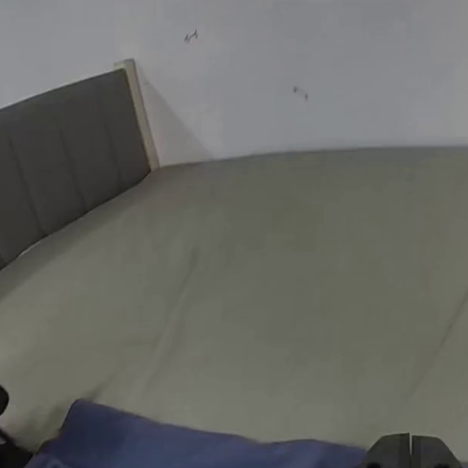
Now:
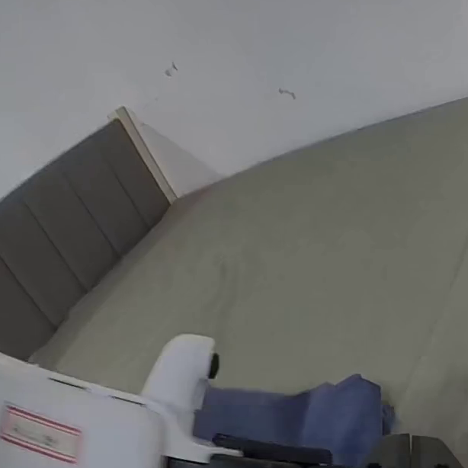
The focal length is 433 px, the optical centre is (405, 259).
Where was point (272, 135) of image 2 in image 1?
[274, 130]
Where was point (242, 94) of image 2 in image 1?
[256, 80]
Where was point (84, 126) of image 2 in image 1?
[87, 68]
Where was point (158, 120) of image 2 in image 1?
[163, 82]
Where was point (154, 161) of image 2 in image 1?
[148, 123]
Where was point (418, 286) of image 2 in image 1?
[406, 330]
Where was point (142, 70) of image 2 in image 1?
[164, 27]
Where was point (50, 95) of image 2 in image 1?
[65, 24]
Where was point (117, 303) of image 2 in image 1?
[73, 258]
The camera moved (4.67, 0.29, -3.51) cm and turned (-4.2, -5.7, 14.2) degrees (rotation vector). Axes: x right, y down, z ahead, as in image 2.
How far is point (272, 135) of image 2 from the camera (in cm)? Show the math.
In image 1: (274, 130)
Lens distortion: too large to triangulate
Depth by eye ≈ 123.1 cm
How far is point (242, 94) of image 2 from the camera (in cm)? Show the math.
In image 1: (256, 80)
Lens distortion: too large to triangulate
Depth by eye ≈ 116.2 cm
